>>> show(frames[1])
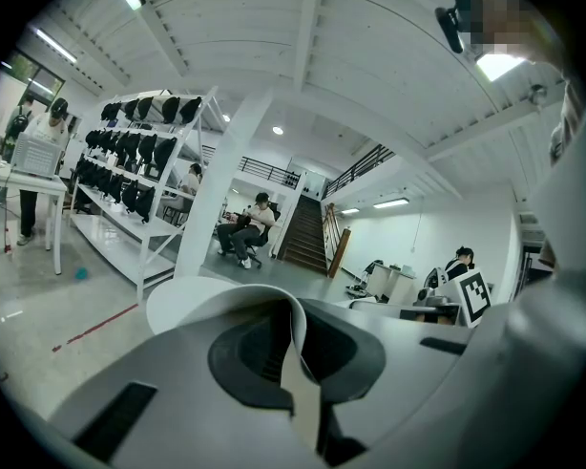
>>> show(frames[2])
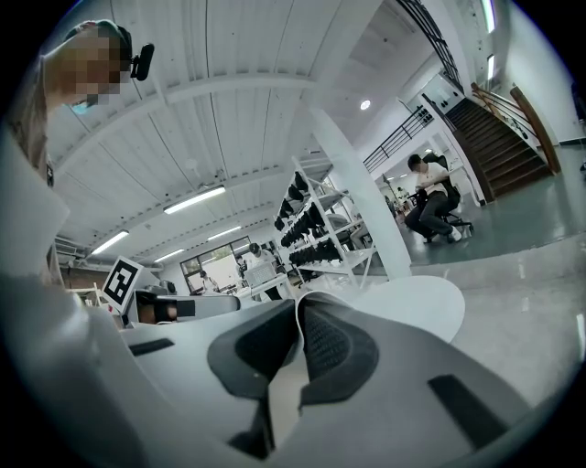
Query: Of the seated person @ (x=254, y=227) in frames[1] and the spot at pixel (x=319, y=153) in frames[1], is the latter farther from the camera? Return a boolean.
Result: True
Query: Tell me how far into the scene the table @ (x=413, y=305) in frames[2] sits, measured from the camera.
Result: About 1.3 ft
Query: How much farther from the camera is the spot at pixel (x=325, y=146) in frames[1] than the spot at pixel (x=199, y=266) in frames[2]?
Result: 8.6 ft
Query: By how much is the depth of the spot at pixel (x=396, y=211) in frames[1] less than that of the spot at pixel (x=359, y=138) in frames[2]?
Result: 9.7 ft
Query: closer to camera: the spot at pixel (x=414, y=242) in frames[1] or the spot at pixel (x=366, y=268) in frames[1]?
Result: The spot at pixel (x=414, y=242) in frames[1]
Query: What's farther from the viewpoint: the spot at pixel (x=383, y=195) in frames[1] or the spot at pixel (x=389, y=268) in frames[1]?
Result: The spot at pixel (x=383, y=195) in frames[1]
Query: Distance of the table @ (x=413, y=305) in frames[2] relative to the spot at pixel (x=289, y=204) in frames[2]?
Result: About 6.4 ft
